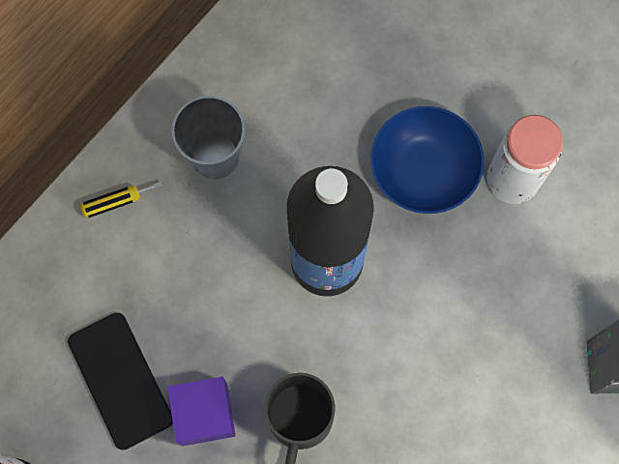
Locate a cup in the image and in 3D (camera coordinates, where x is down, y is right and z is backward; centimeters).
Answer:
(209,135), at (-12.0, -12.5, -135.5)

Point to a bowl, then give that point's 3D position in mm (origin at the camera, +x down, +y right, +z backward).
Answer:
(427,159), at (-89, 146, -1347)

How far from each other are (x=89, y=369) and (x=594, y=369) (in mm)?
589

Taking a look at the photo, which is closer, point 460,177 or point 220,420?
point 220,420

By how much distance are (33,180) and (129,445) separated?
1.454 ft

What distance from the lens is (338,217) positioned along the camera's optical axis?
1050mm

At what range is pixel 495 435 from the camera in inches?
49.75

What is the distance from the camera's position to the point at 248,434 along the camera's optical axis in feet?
4.149

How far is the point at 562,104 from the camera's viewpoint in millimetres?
1370

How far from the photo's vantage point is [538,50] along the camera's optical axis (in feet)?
4.556

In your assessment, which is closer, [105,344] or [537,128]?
[537,128]

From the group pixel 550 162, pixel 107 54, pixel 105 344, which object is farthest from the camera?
pixel 107 54

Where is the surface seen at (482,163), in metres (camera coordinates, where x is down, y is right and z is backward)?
(-0.082, 0.208, -1.306)

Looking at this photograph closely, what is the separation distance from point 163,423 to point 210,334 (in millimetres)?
117

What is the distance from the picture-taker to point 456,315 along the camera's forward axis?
51.19 inches

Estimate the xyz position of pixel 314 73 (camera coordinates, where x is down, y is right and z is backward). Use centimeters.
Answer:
(-20.1, 0.7, -138.1)

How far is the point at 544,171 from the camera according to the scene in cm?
121.4

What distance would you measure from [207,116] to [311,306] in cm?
26.2

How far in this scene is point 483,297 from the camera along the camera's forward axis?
1306mm
